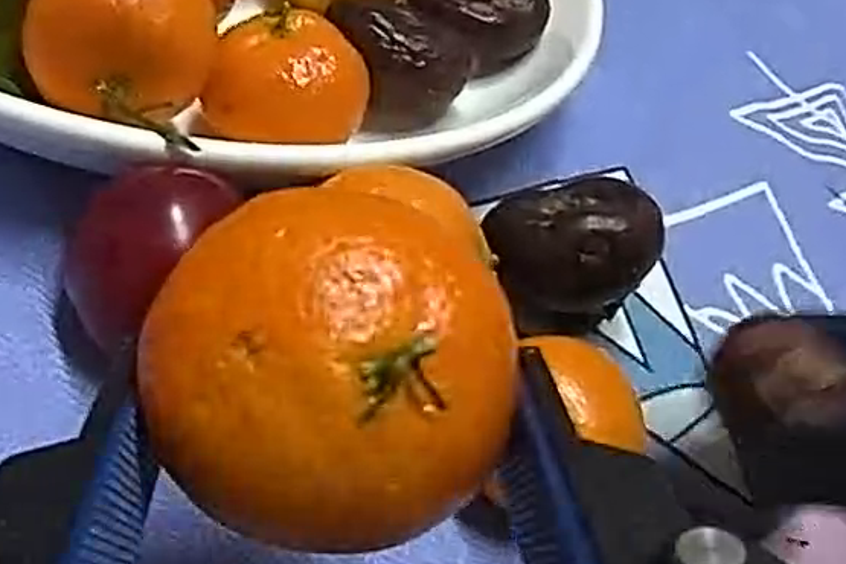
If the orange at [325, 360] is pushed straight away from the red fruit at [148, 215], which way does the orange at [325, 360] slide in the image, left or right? Right.
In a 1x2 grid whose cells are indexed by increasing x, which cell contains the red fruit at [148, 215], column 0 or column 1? Column 0.
